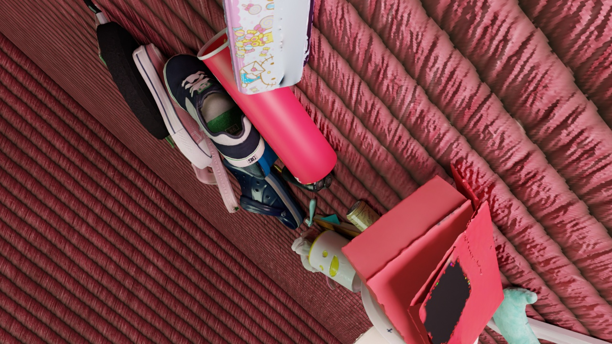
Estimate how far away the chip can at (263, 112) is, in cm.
56.7
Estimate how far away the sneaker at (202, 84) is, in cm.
63.0
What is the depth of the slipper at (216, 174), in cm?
92.8
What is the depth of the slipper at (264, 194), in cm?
93.6
